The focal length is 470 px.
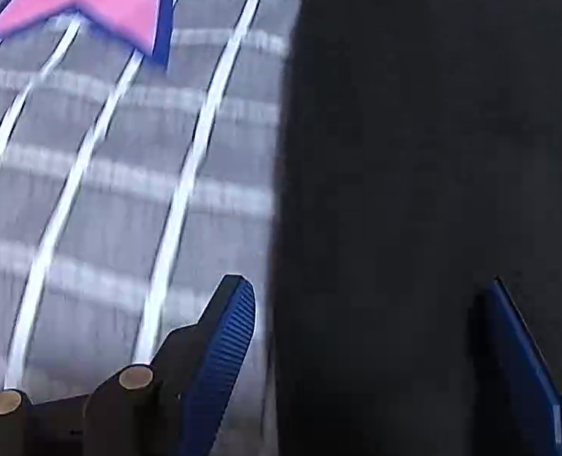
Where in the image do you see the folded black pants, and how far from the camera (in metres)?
(560,155), 0.127 metres

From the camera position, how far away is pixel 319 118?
0.454 feet

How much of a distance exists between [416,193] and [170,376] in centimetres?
7.9

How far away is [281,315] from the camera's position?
12.0 centimetres

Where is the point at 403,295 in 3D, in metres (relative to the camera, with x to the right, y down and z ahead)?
(0.029, 0.017, 0.112)

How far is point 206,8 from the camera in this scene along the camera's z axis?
20.5cm

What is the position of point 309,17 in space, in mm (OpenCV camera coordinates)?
(9, -77, 160)

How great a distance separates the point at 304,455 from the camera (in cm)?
10.3

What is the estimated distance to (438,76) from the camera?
139 mm

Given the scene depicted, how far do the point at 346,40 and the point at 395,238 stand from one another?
72mm

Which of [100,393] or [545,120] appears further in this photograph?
[545,120]

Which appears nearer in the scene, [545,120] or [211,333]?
[211,333]

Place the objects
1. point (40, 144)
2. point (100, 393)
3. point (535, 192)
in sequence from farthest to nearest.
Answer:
point (40, 144) → point (535, 192) → point (100, 393)

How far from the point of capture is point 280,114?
0.177 metres

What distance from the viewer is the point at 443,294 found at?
0.111 m

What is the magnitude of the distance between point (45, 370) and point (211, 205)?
81 millimetres

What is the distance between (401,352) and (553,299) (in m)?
0.044

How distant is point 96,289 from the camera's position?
146 mm
